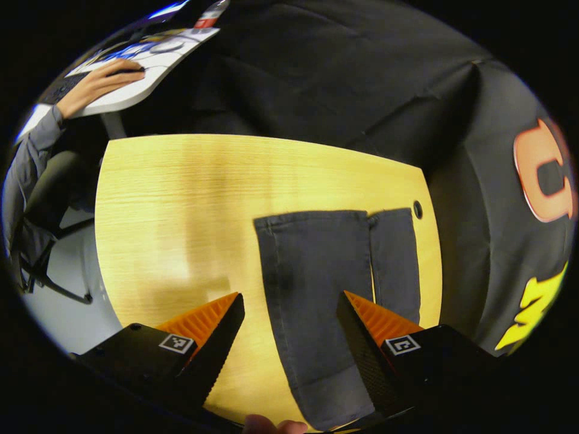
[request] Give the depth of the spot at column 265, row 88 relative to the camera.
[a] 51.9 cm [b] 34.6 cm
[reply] a
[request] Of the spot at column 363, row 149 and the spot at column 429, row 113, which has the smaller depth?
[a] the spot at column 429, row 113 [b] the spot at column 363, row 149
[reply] a
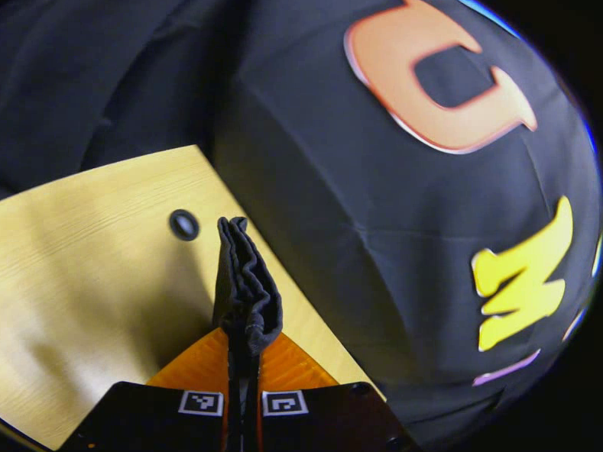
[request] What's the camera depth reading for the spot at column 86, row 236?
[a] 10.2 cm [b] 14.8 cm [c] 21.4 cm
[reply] c
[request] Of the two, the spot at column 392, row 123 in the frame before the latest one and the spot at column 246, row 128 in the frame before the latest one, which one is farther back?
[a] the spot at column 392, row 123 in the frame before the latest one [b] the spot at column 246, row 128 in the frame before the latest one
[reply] b
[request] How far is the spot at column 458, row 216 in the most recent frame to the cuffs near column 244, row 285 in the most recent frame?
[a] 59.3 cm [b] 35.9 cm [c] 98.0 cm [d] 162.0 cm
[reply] b
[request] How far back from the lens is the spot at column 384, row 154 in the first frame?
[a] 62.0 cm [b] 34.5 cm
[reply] a
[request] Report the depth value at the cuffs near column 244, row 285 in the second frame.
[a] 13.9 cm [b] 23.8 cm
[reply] a
